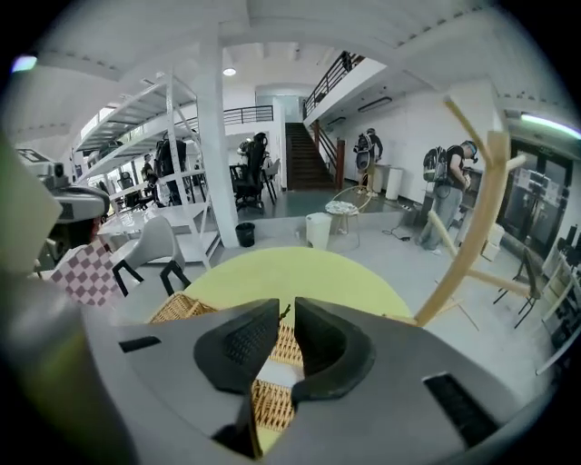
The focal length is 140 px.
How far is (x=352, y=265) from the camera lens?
1.344 ft

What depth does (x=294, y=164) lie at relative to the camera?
3.86m

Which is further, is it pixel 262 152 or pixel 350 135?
pixel 350 135

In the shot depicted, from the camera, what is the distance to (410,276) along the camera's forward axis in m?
1.17

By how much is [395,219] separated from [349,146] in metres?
3.76

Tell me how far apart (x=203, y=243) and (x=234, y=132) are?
6131 mm

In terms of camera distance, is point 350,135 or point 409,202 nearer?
point 409,202

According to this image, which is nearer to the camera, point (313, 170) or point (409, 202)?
point (409, 202)

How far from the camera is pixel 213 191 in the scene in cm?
144.6

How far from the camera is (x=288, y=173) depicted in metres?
3.32

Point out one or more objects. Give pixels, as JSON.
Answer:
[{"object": "wicker", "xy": [271, 400]}]

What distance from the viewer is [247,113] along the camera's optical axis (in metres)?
5.02

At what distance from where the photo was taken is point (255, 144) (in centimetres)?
164.3

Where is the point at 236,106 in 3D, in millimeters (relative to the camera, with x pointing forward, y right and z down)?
(4843, -2423, -5720)

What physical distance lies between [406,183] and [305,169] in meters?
2.69

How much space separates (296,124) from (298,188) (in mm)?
3869

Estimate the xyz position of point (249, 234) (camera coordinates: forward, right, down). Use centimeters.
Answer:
(173.2, -51.2, 6.5)

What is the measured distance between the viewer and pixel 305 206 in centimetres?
230.5
